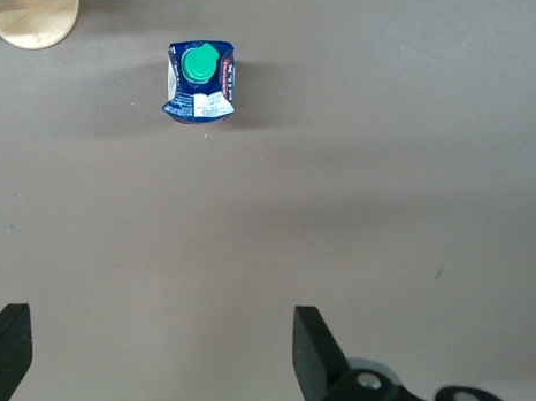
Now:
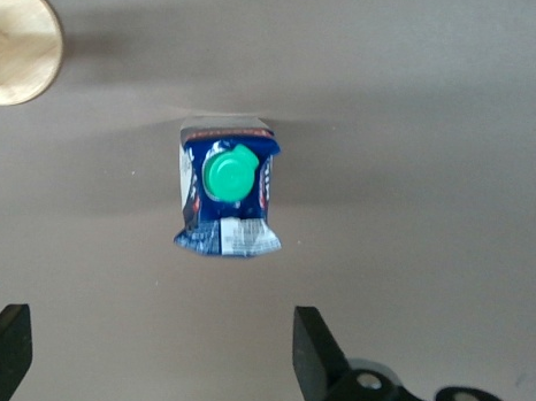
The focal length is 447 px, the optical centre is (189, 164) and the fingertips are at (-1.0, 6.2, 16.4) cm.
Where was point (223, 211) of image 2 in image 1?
[195, 89]
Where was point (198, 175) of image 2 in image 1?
[178, 63]
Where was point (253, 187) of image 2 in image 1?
[215, 72]
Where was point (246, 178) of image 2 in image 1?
[211, 65]
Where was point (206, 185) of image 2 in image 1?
[183, 70]
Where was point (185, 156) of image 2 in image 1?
[170, 52]
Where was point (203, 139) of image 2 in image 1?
[182, 42]
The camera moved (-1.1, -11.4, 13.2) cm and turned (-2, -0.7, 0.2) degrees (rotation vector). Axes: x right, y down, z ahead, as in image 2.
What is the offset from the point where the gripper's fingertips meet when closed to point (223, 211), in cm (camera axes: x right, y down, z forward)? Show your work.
In image 1: (195, 89)
Lens distortion: small
Corrected for the turn = (195, 89) rotated by (2, 0.7, -0.2) degrees = (200, 73)
Parallax in y = 73 - 211 = -138 px
Pixels from centre = 73 - 164 = -91 px
Depth = (focal length × move down - pixels from centre × move ahead) / parallax = (447 × (-11.4) - (-91) × 13.2) / (-138) = (-5095.8 - (-1201.2)) / (-138) = -3894.6 / (-138) = 28.2 cm
Right of the camera = (x - centre x) × depth / focal length = (223 - 189) × 28.2 / 447 = 2.1 cm
Down from the camera = (y - centre y) × depth / focal length = (211 - 164) × 28.2 / 447 = 3.0 cm
Offset = (right, down, depth) - fingertips = (2.1, 3.0, 28.2) - (-1.0, 6.2, 16.4) = (3.1, -3.2, 11.8) cm
Between the fingers? no
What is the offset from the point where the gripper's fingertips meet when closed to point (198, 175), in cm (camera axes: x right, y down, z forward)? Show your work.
In image 1: (178, 63)
Lens distortion: small
Corrected for the turn = (178, 63) rotated by (2, 0.7, -0.2) degrees = (183, 47)
Parallax in y = 47 - 175 = -128 px
Pixels from centre = 47 - 164 = -117 px
Depth = (focal length × move down - pixels from centre × move ahead) / parallax = (447 × (-11.4) - (-117) × 13.2) / (-128) = (-5095.8 - (-1544.4)) / (-128) = -3551.4 / (-128) = 27.7 cm
Right of the camera = (x - centre x) × depth / focal length = (198 - 189) × 27.7 / 447 = 0.6 cm
Down from the camera = (y - centre y) × depth / focal length = (175 - 164) × 27.7 / 447 = 0.7 cm
Offset = (right, down, depth) - fingertips = (0.6, 0.7, 27.7) - (-1.0, 6.2, 16.4) = (1.6, -5.5, 11.3) cm
Between the fingers? no
